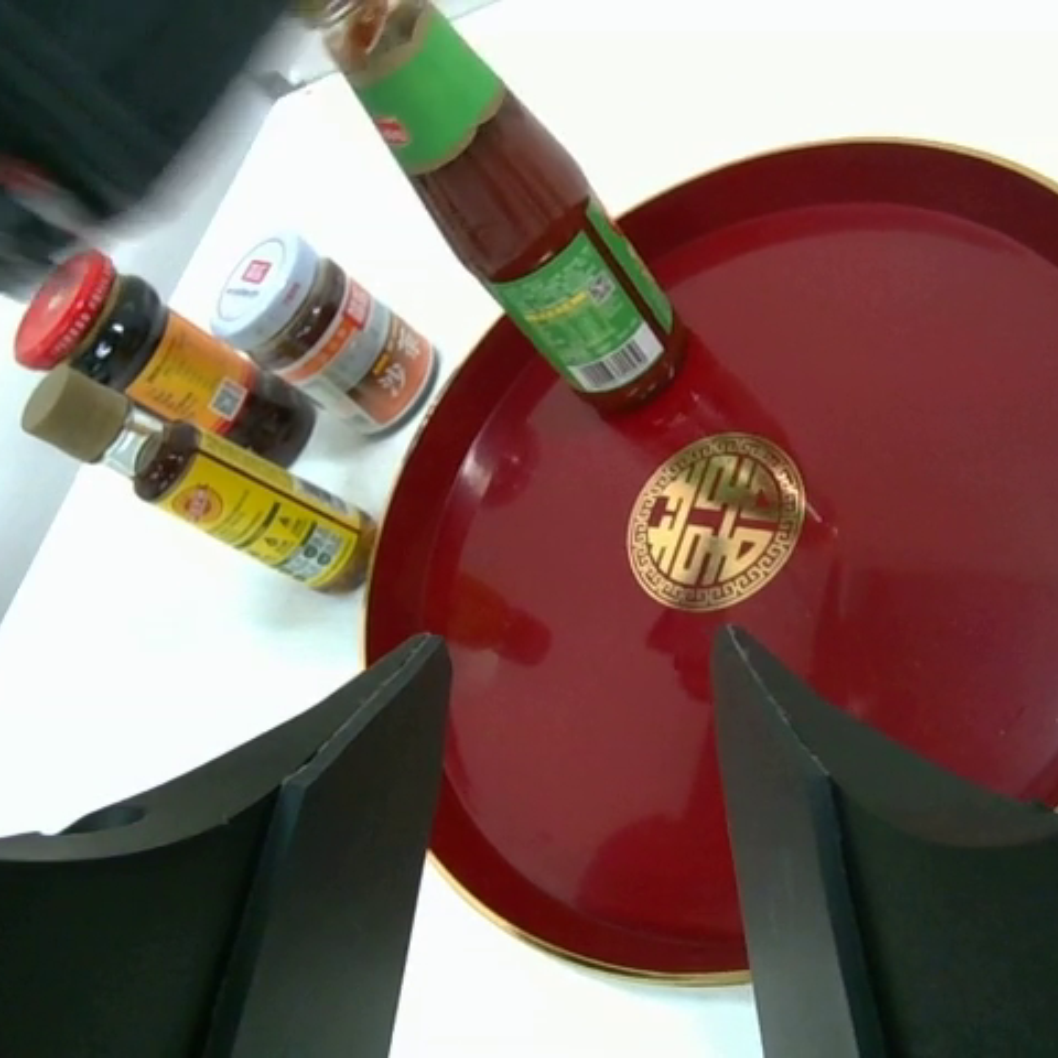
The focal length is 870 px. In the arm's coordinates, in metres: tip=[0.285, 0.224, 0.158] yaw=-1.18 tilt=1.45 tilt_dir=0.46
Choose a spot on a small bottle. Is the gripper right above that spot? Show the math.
Small bottle: pixel (223, 490)
Where the gripper would land: (849, 814)
Gap right in the image ≈ -0.209 m
Gap up in the image ≈ 0.142 m
Image right, in the arm's axes = (cos(yaw), sin(yaw)) = (cos(-1.18), sin(-1.18)) = (0.381, -0.925)
Image up, in the arm's axes = (-sin(yaw), cos(yaw)) = (0.925, 0.381)
Move = gap right × image right + gap up × image up = -0.209 × (0.381, -0.925) + 0.142 × (0.925, 0.381) = (0.052, 0.247) m
Target = tip + move = (0.285, 0.224) + (0.052, 0.247) = (0.337, 0.471) m
Distance to move = √(0.052² + 0.247²) = 0.252 m
Lined up (within 0.02 m)? 0.252 ≥ 0.02, so no
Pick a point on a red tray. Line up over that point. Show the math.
Red tray: pixel (940, 384)
Where the gripper would land: (849, 814)
Gap right in the image ≈ 0.055 m
Gap up in the image ≈ 0.131 m
Image right, in the arm's axes = (cos(yaw), sin(yaw)) = (cos(-1.18), sin(-1.18)) = (0.381, -0.925)
Image up, in the arm's axes = (-sin(yaw), cos(yaw)) = (0.925, 0.381)
Move = gap right × image right + gap up × image up = 0.055 × (0.381, -0.925) + 0.131 × (0.925, 0.381) = (0.142, -0.001) m
Target = tip + move = (0.285, 0.224) + (0.142, -0.001) = (0.427, 0.223) m
Distance to move = √(0.142² + (-0.001)²) = 0.142 m
Already lined up (within 0.02 m)? 0.142 ≥ 0.02, so no
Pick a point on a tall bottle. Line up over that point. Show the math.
Tall bottle: pixel (508, 197)
Where the gripper would land: (849, 814)
Gap right in the image ≈ -0.041 m
Gap up in the image ≈ 0.174 m
Image right, in the arm's axes = (cos(yaw), sin(yaw)) = (cos(-1.18), sin(-1.18)) = (0.381, -0.925)
Image up, in the arm's axes = (-sin(yaw), cos(yaw)) = (0.925, 0.381)
Move = gap right × image right + gap up × image up = -0.041 × (0.381, -0.925) + 0.174 × (0.925, 0.381) = (0.145, 0.104) m
Target = tip + move = (0.285, 0.224) + (0.145, 0.104) = (0.430, 0.328) m
Distance to move = √(0.145² + 0.104²) = 0.178 m
Already lined up (within 0.02 m)? 0.178 ≥ 0.02, so no
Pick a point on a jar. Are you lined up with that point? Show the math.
Jar: pixel (292, 309)
Where the gripper would land: (849, 814)
Gap right in the image ≈ -0.184 m
Gap up in the image ≈ 0.227 m
Image right, in the arm's axes = (cos(yaw), sin(yaw)) = (cos(-1.18), sin(-1.18)) = (0.381, -0.925)
Image up, in the arm's axes = (-sin(yaw), cos(yaw)) = (0.925, 0.381)
Move = gap right × image right + gap up × image up = -0.184 × (0.381, -0.925) + 0.227 × (0.925, 0.381) = (0.140, 0.257) m
Target = tip + move = (0.285, 0.224) + (0.140, 0.257) = (0.425, 0.481) m
Distance to move = √(0.140² + 0.257²) = 0.293 m
Lined up (within 0.02 m)? 0.293 ≥ 0.02, so no
